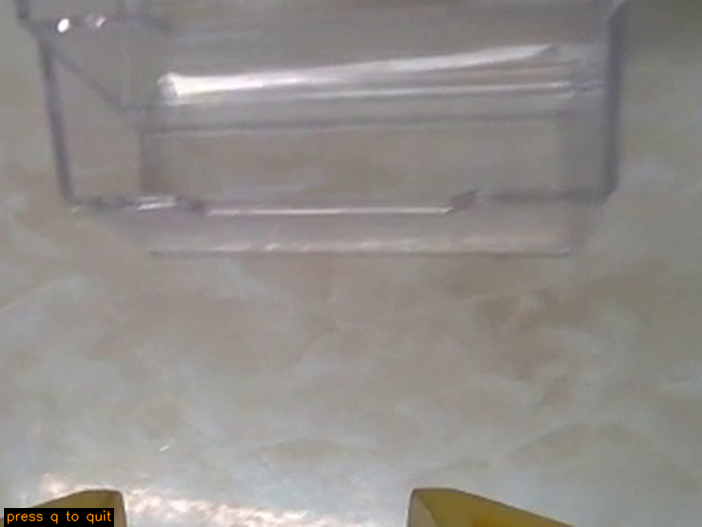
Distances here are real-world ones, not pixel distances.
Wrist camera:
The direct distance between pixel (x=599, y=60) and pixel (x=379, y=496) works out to 0.116 metres.
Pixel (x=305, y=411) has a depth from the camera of 0.210 metres.
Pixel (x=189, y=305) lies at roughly 0.208 metres from the camera.
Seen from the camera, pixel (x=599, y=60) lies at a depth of 0.186 metres.
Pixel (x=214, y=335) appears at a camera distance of 0.209 metres.
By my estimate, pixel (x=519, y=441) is 0.205 metres from the camera.
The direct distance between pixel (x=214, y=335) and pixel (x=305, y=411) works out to 0.030 metres.
